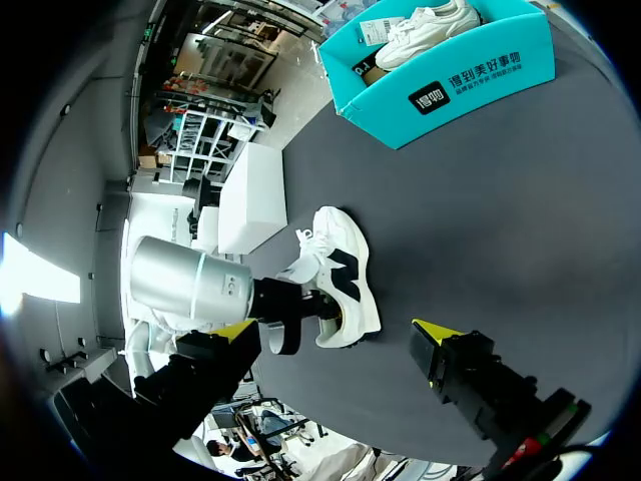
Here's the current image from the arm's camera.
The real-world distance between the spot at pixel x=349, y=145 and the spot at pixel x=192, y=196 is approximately 460.6 cm.
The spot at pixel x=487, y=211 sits 25.2 cm from the camera.
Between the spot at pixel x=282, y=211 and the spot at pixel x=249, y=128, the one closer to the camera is the spot at pixel x=282, y=211.
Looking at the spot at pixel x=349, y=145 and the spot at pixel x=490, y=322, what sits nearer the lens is the spot at pixel x=490, y=322.
